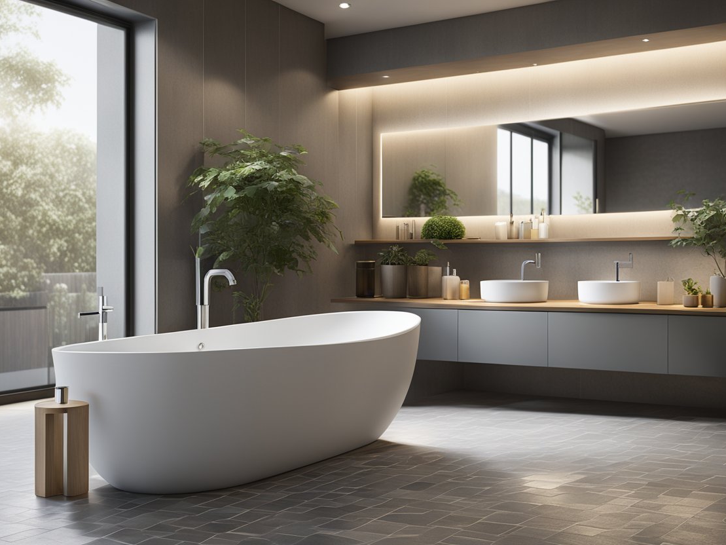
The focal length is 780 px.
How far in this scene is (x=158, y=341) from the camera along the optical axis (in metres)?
3.93

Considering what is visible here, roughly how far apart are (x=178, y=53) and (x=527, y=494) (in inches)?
133

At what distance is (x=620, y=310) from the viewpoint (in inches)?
191

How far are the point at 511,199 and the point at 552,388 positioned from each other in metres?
1.49

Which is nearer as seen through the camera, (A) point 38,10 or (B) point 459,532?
(B) point 459,532

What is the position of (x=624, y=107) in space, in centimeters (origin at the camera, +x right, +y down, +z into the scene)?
(188, -119, 555)

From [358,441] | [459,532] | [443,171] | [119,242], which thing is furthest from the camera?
[443,171]

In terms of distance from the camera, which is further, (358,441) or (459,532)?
(358,441)

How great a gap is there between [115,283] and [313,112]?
212 centimetres

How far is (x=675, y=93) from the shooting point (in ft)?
17.6

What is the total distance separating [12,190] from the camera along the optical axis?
200 inches

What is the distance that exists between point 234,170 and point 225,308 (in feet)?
3.29

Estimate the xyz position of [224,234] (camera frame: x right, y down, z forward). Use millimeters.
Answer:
(-868, -240, 4875)

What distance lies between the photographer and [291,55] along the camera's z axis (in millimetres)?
5830

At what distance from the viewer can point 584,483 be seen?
3435mm

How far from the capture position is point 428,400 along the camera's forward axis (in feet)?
19.0

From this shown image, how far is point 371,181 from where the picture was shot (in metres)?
6.64

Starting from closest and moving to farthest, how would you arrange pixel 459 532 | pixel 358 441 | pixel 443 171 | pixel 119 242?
pixel 459 532
pixel 358 441
pixel 119 242
pixel 443 171

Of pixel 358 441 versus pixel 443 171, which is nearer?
pixel 358 441

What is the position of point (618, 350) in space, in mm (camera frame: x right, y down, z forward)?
(1612, 490, 4879)

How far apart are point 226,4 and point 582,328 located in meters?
3.18

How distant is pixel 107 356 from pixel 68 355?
0.67 feet

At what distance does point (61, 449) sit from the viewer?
323cm
